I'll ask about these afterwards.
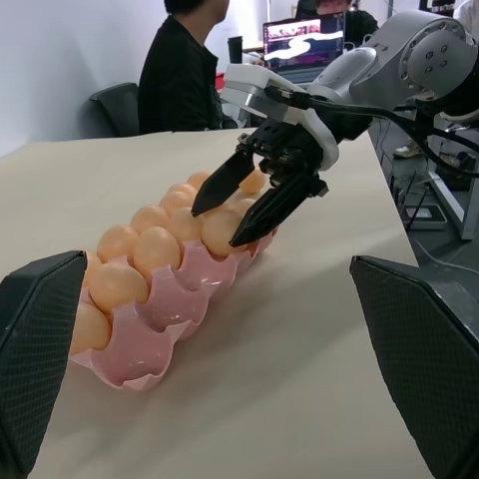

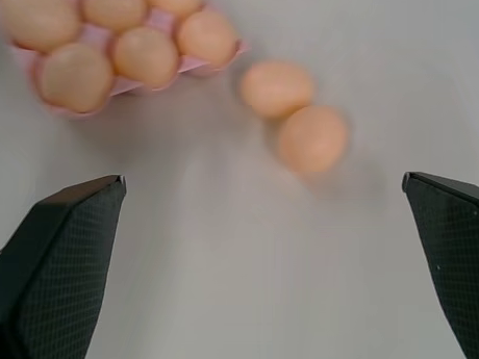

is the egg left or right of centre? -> left
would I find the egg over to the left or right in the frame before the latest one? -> left
